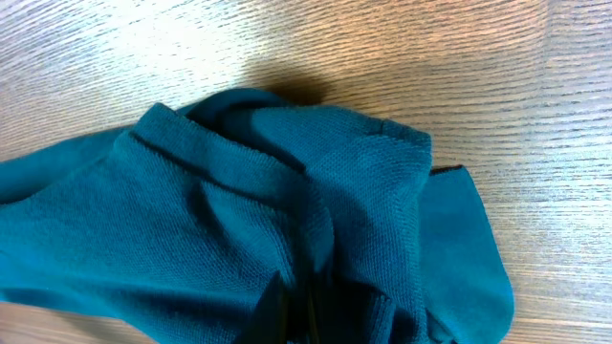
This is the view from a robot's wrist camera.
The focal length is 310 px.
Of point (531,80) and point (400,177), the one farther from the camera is point (531,80).
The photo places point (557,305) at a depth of 187 mm.
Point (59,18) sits 173 mm from the camera.
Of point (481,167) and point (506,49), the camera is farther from point (481,167).
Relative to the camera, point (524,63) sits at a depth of 127 mm.
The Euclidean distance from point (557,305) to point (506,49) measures 162 mm.
